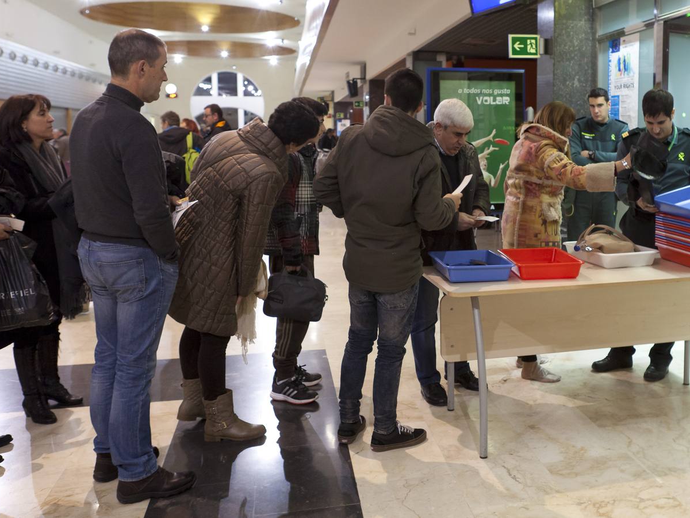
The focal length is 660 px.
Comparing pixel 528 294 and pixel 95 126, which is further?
pixel 528 294

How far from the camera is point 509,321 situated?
3.26 m

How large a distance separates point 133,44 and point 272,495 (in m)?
1.78

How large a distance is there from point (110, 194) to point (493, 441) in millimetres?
1991

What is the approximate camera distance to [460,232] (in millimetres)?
3368

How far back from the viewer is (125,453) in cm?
256

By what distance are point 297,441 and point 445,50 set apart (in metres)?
8.72

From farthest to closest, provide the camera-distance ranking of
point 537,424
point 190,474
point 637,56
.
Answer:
1. point 637,56
2. point 537,424
3. point 190,474

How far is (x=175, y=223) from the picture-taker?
2.60 meters

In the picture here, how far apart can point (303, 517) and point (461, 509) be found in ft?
1.96

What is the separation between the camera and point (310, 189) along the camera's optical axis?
3561mm

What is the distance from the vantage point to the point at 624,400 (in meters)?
3.46

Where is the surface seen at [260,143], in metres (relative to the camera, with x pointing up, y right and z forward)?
(0.49, -0.36, 2.80)

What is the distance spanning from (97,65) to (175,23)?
5058 mm

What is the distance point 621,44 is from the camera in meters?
5.36

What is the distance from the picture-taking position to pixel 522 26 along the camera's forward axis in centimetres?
899

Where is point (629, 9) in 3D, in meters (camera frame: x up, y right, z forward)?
(2.02, 2.31, 5.26)

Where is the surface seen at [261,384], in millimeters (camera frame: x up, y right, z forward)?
(-732, -488, 3871)

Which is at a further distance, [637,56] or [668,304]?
[637,56]

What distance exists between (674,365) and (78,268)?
11.3 feet

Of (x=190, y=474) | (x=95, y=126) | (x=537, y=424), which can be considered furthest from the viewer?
(x=537, y=424)

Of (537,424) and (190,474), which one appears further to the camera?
(537,424)

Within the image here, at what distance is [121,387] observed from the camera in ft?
8.21
